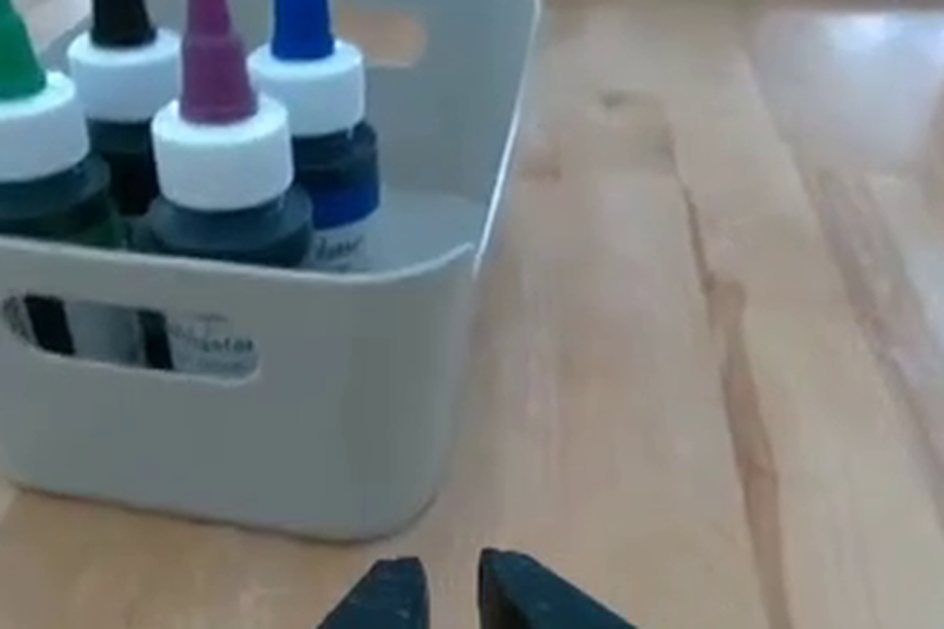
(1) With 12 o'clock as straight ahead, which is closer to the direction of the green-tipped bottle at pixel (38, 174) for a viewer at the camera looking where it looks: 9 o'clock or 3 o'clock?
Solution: 9 o'clock
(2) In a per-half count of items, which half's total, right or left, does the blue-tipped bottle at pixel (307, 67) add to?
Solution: left
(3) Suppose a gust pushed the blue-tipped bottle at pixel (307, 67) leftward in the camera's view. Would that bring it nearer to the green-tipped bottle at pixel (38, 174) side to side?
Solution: yes
